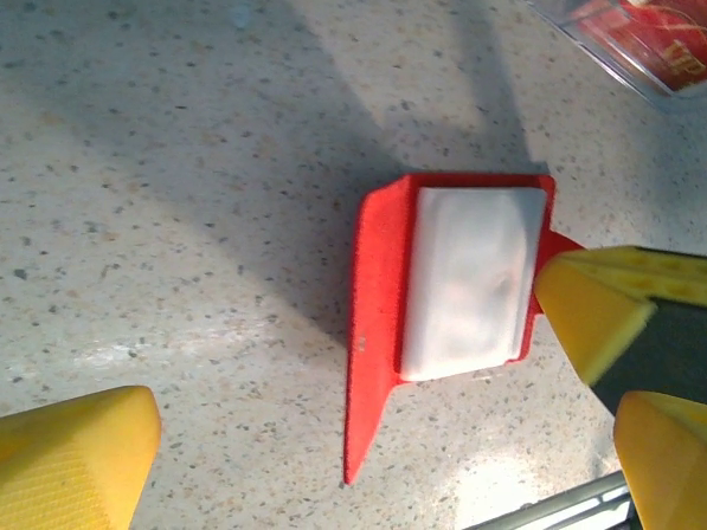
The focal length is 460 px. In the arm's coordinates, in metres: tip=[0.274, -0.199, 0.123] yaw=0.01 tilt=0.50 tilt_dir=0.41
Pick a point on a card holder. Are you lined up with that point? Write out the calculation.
Card holder: at (468, 275)
Where the gripper would land: (264, 261)
Offset right in the picture ≈ 0.096 m
Offset up in the picture ≈ -0.019 m
Picture right, in the arm's axes = (cos(yaw), sin(yaw)) = (cos(0.01), sin(0.01)) = (1.000, 0.010)
Picture up, in the arm's axes = (-sin(yaw), cos(yaw)) = (-0.010, 1.000)
Move = offset right × picture right + offset up × picture up = 0.096 × (1.000, 0.010) + (-0.019) × (-0.010, 1.000) = (0.096, -0.018) m
New position = tip + move = (0.274, -0.199) + (0.096, -0.018) = (0.370, -0.217) m
Length of the move = √(0.096² + (-0.018)²) = 0.098 m
Lined up (within 0.02 m)? 0.098 ≥ 0.02, so no
